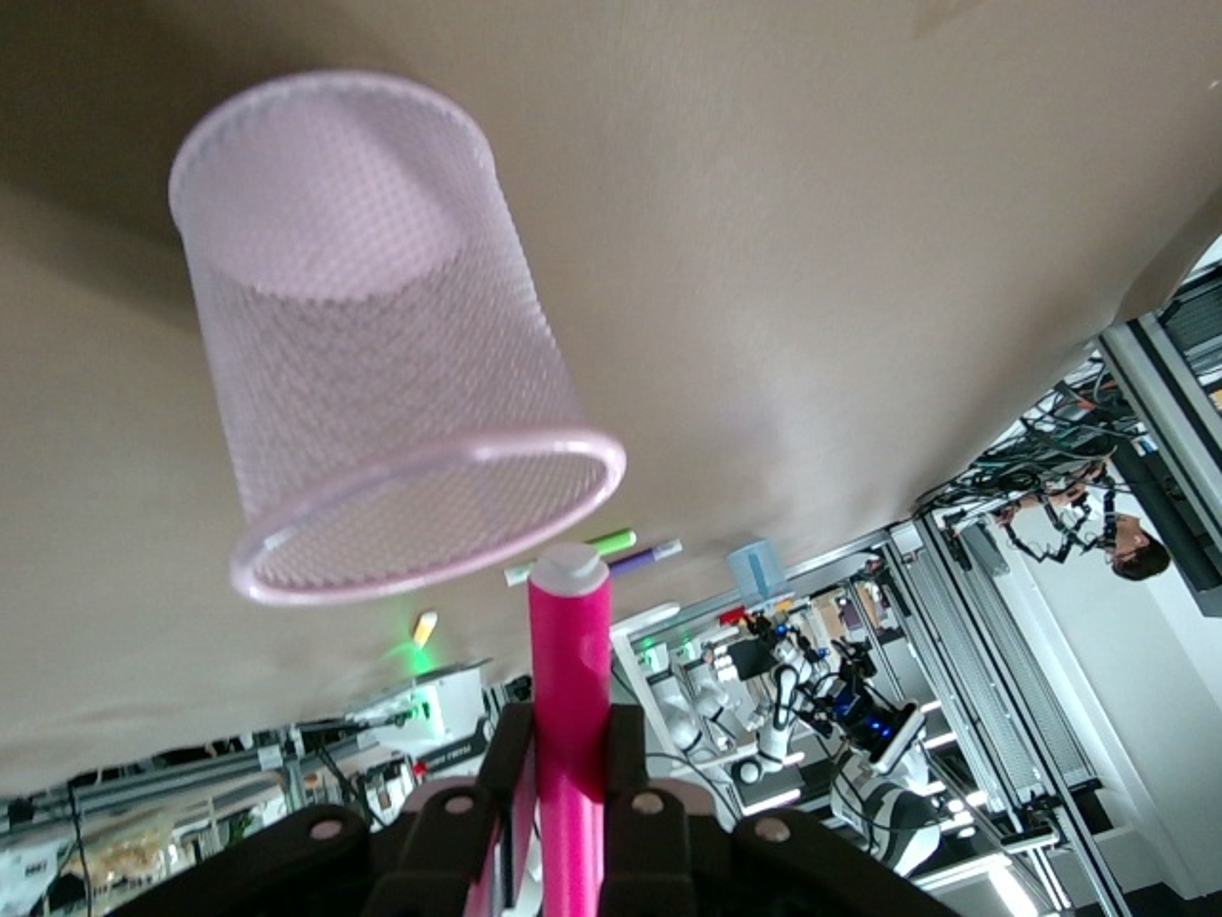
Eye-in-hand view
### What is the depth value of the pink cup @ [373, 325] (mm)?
137 millimetres

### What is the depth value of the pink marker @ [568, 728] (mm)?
144 millimetres

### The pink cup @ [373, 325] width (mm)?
69 millimetres

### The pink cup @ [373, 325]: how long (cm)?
12.6 centimetres

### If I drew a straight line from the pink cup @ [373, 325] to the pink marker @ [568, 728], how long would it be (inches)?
3.4 inches

